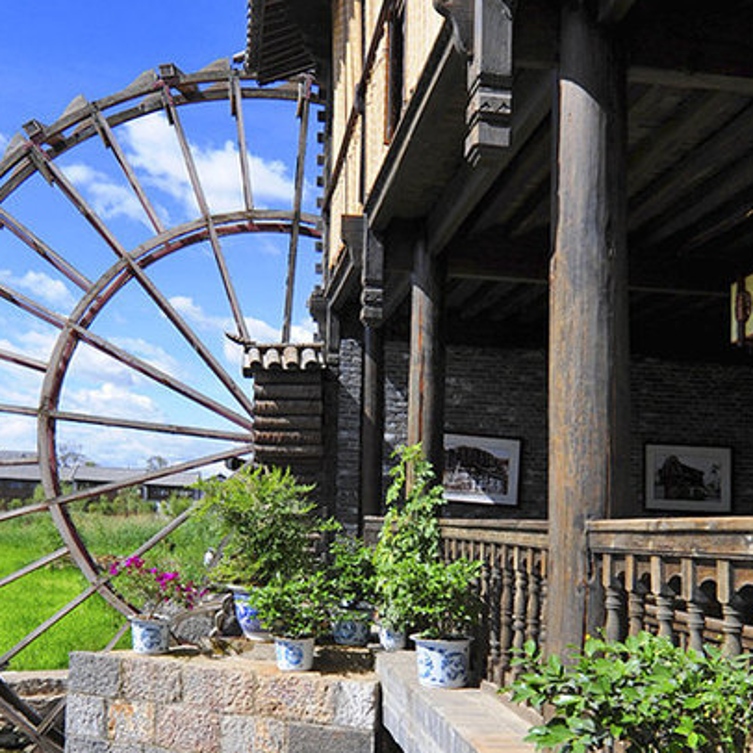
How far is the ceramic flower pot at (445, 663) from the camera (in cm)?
398.4
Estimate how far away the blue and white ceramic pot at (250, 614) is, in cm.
602.3
